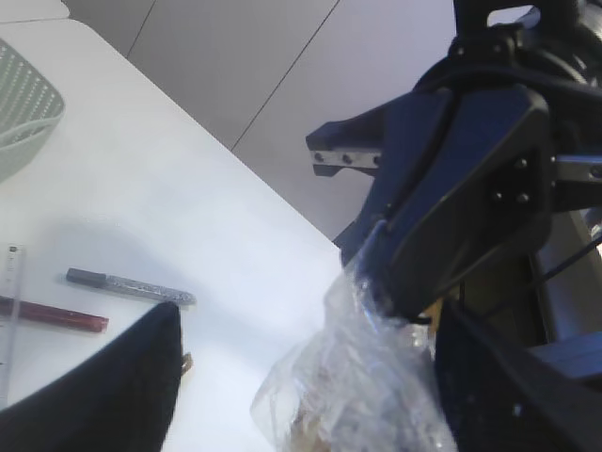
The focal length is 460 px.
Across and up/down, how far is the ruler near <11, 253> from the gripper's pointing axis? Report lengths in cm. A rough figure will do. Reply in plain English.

The alignment correction needed for the ruler near <11, 253> in the end effector's frame is 26 centimeters left and 11 centimeters down.

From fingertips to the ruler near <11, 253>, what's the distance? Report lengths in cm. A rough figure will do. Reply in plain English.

The Euclidean distance from the gripper fingertips to the ruler near <11, 253> is 40 centimeters.

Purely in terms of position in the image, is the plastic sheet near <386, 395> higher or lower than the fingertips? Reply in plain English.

In the image, the plastic sheet near <386, 395> appears lower than the fingertips.

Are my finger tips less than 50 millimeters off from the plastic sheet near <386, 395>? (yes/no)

Yes

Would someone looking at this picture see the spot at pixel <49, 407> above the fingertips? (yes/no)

No.

